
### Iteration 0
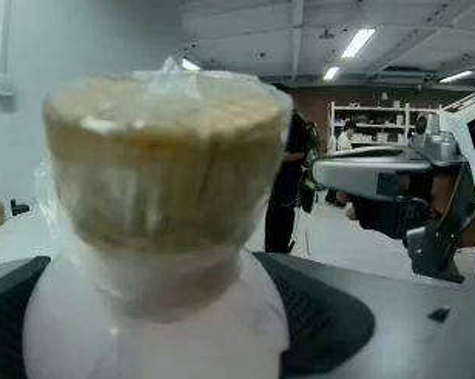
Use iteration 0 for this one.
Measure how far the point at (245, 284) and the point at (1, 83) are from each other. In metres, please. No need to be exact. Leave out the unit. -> 1.1
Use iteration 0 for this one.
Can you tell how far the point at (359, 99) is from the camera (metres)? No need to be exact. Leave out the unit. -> 5.9

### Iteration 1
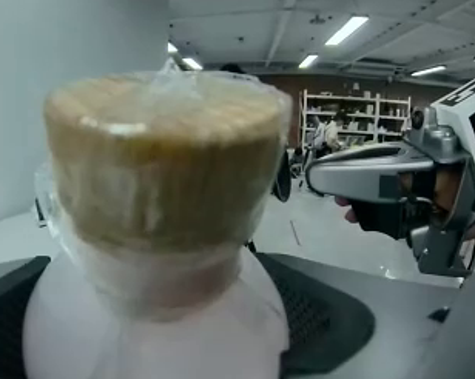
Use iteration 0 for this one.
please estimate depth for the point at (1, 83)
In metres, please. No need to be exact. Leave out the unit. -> 0.5

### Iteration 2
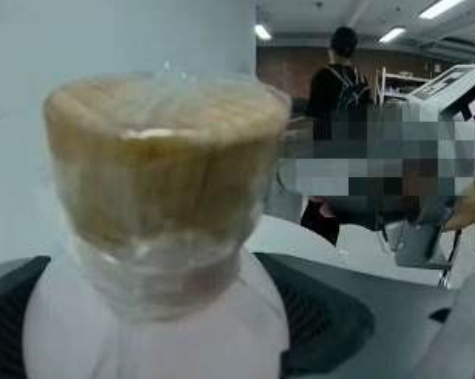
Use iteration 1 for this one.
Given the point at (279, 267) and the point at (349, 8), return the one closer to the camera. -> point at (279, 267)
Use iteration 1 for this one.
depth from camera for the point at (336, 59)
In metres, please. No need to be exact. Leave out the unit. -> 5.5
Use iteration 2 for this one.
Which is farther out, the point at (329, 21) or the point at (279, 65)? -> point at (279, 65)
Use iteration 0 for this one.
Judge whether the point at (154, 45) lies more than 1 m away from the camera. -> Yes
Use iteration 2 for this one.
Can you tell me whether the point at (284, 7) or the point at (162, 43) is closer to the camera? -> point at (162, 43)
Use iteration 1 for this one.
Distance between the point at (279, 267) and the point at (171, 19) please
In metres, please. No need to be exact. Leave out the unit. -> 4.0
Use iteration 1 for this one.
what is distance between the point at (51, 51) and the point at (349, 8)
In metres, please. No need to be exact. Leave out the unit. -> 3.8
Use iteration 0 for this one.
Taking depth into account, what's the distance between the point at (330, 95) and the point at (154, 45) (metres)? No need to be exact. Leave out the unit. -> 5.4
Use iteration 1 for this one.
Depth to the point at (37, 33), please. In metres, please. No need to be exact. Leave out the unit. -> 0.5
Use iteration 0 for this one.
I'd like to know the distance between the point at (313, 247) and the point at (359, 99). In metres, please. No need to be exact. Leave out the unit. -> 4.8
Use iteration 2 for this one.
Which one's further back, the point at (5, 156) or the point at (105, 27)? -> point at (105, 27)
